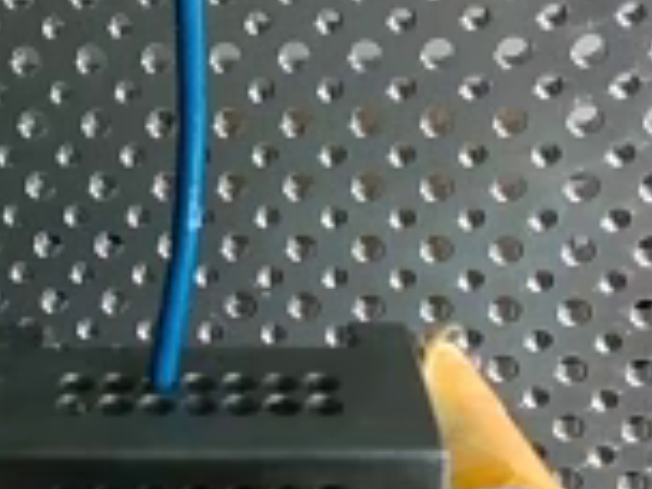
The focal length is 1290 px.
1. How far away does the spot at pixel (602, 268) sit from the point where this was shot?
~15.3 in
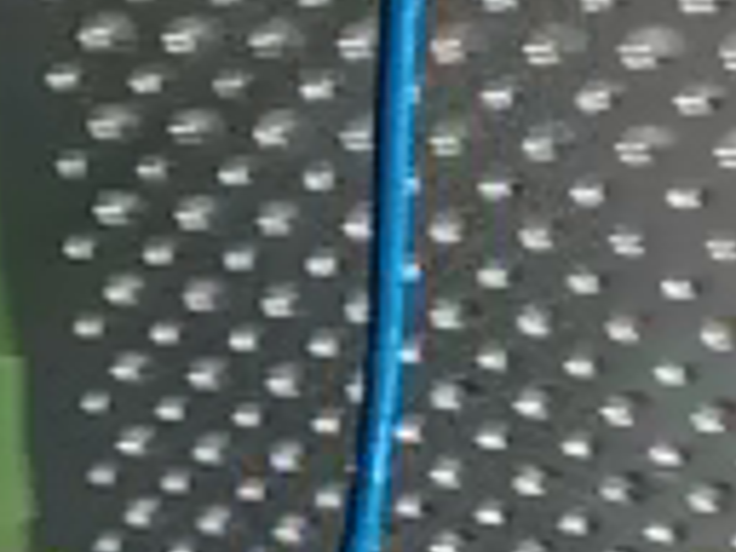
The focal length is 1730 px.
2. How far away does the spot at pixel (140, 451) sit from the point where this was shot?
~16.8 in
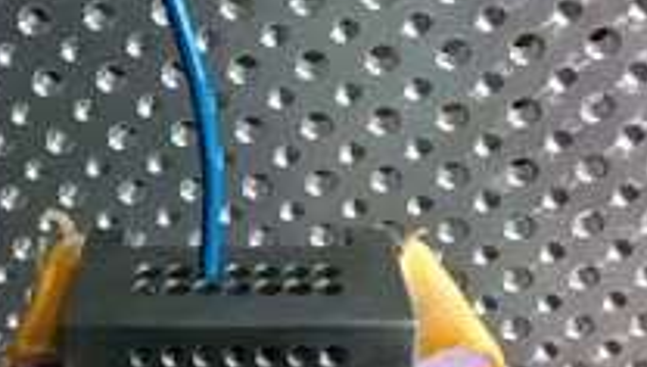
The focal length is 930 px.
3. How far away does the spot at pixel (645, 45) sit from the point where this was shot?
~10.7 in
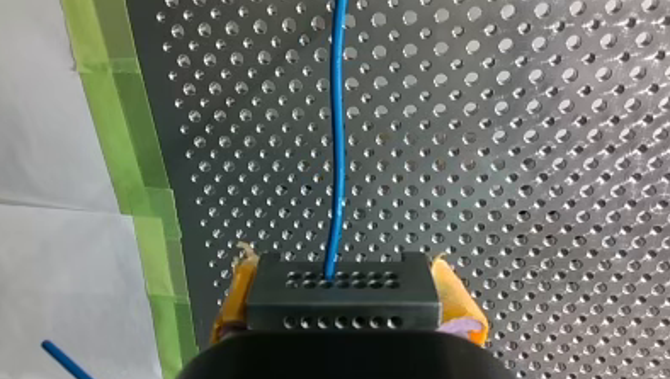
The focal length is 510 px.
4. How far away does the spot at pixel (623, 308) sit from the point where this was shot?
~15.4 in
